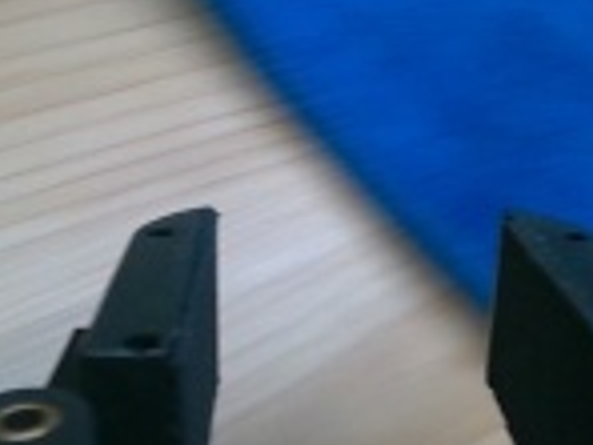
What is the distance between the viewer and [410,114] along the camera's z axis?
174 mm

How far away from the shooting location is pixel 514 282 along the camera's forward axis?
0.096 meters

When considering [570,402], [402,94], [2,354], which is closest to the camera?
[570,402]

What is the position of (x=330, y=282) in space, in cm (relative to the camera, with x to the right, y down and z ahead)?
(0.6, 1.1, 15.2)

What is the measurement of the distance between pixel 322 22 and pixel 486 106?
1.49 inches

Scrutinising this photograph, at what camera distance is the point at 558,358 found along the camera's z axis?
0.085 meters

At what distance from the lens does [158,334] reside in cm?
7.5

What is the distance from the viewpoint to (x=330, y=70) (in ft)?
0.572

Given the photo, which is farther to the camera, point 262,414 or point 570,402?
point 262,414

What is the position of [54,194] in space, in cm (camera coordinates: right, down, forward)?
(-4.2, -0.5, 14.8)

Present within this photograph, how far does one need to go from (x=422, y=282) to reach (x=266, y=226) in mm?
30

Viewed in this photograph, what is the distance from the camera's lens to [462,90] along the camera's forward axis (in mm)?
181

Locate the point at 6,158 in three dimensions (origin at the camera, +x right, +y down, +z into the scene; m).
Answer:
(-0.050, -0.011, 0.150)

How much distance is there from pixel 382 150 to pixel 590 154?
0.045m

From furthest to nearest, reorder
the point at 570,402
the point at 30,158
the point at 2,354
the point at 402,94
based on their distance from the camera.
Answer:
1. the point at 402,94
2. the point at 30,158
3. the point at 2,354
4. the point at 570,402

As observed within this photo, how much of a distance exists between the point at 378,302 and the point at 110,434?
84mm

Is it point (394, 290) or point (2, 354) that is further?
point (394, 290)

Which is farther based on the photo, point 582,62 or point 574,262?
point 582,62

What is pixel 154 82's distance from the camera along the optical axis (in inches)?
6.60

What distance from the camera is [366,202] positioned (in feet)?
0.539

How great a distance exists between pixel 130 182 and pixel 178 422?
8.5 centimetres

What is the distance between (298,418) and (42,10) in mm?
95

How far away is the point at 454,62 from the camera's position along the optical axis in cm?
18.5
